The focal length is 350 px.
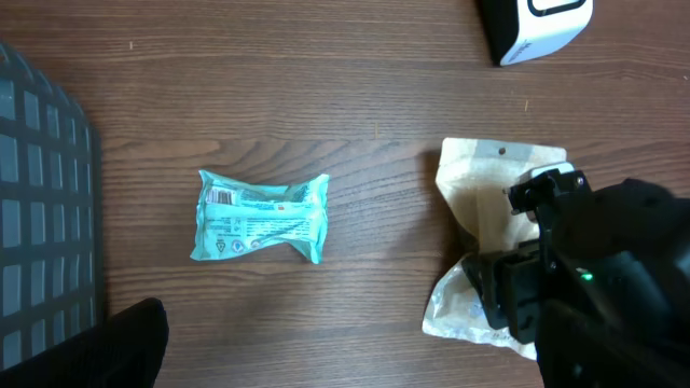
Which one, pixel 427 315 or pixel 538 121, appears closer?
pixel 427 315

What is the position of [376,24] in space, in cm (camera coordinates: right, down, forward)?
(3.3, -18.9, 38.6)

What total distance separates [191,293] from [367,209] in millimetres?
191

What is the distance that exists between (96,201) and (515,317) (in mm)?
367

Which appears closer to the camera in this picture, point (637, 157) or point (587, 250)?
point (587, 250)

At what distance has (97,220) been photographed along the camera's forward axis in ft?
1.026

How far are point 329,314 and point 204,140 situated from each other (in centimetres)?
21.5

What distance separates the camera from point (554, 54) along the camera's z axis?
41.9cm

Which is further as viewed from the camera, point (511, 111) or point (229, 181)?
point (511, 111)

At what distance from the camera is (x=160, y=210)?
336 millimetres

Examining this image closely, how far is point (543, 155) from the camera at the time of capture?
0.396 m

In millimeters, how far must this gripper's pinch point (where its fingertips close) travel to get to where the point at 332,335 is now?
280

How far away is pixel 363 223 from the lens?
367mm

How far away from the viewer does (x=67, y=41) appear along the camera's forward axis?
1.098ft

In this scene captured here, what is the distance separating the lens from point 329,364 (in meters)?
0.350

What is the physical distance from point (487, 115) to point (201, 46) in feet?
1.045

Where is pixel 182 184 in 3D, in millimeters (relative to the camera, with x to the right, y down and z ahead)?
(-161, -10, 341)

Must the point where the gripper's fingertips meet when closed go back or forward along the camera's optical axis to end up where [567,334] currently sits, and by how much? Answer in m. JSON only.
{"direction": "back", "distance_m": 0.020}

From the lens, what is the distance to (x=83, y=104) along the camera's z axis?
333 millimetres

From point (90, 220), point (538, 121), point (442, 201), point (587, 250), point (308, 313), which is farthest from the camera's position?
point (538, 121)

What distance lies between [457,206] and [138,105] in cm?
33.9

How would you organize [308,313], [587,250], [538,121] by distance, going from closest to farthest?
[587,250]
[308,313]
[538,121]

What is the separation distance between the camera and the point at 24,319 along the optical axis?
197 mm

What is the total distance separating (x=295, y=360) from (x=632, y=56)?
54.0cm

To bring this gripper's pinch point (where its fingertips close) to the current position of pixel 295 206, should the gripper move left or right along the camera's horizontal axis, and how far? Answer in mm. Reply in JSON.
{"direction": "left", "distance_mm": 46}

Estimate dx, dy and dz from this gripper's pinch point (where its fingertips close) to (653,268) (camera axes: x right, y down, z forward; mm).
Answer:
(133, -2, 54)

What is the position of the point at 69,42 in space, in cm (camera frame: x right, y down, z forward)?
(-26.9, -14.8, 33.5)
